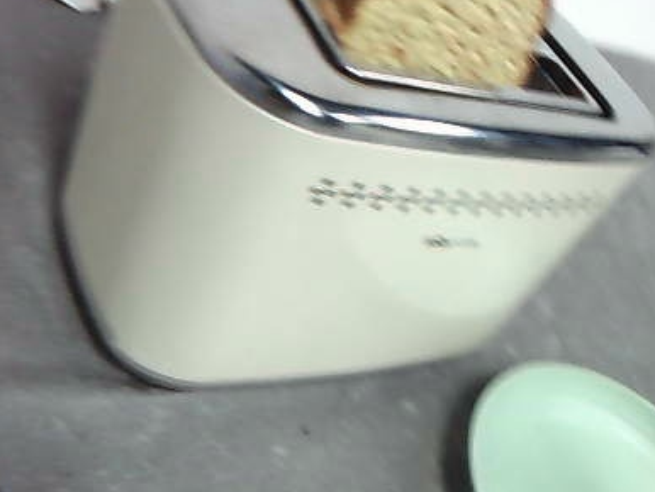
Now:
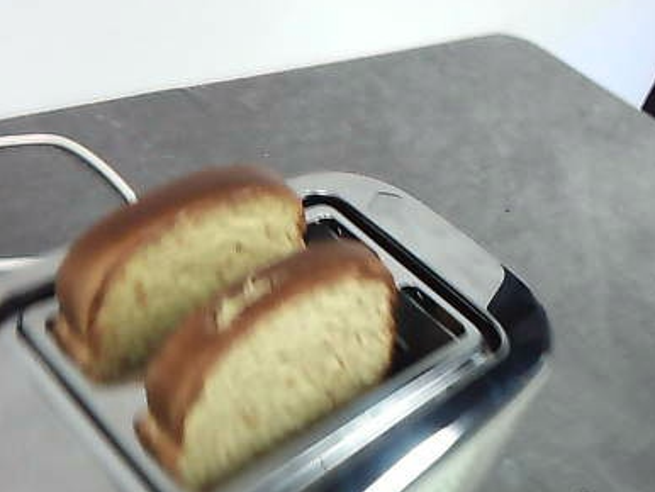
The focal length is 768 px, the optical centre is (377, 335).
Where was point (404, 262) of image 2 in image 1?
[546, 45]
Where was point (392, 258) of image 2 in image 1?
[538, 36]
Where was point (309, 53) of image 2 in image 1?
hidden
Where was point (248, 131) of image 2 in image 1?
hidden
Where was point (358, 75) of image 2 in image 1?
hidden
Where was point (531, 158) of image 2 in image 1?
out of view
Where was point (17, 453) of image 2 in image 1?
out of view
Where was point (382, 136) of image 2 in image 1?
hidden
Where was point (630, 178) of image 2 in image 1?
out of view
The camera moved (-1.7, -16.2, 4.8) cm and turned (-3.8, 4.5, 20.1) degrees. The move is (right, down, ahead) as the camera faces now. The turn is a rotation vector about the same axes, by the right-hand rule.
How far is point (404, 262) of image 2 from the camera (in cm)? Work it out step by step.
In image 1: (546, 45)
Lens distortion: small
Corrected for the turn = (546, 45) rotated by (3.8, -4.5, -20.1) degrees = (368, -42)
Disparity in y = -42 - 262 = -304 px
Pixels from centre = -42 - 335 = -377 px
Depth = (focal length · move down - pixels from centre · move ahead) / disparity = (768 · (-16.2) - (-377) · 4.8) / (-304) = (-12441.6 - (-1809.6)) / (-304) = -10632 / (-304) = 35.0 cm
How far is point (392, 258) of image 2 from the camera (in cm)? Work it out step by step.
In image 1: (538, 36)
Lens distortion: small
Corrected for the turn = (538, 36) rotated by (3.8, -4.5, -20.1) degrees = (358, -49)
Disparity in y = -49 - 258 = -307 px
Pixels from centre = -49 - 335 = -384 px
Depth = (focal length · move down - pixels from centre · move ahead) / disparity = (768 · (-16.2) - (-384) · 4.8) / (-307) = (-12441.6 - (-1843.2)) / (-307) = -10598.4 / (-307) = 34.5 cm
